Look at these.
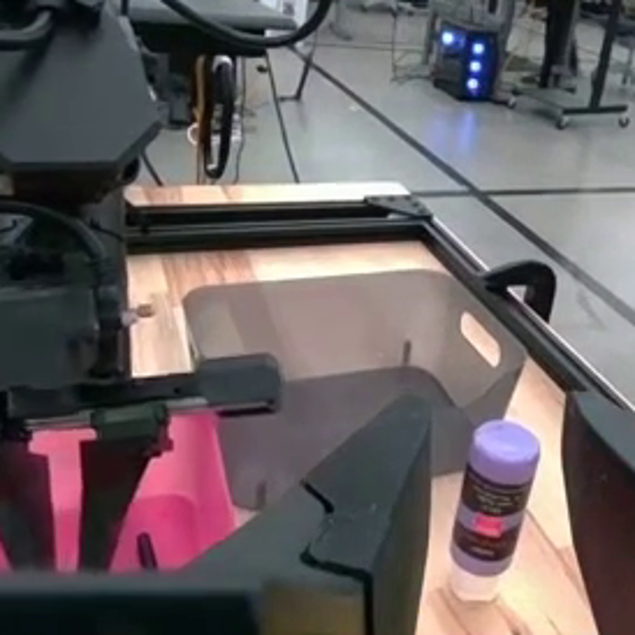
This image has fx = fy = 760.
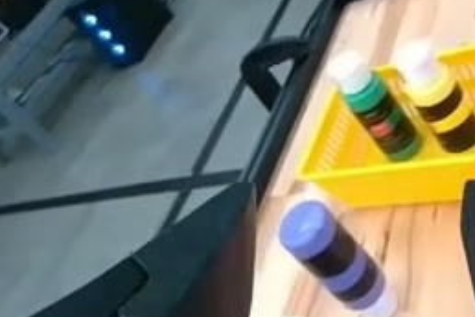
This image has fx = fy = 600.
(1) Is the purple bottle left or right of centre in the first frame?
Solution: right
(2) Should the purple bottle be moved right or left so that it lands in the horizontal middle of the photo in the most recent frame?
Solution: left
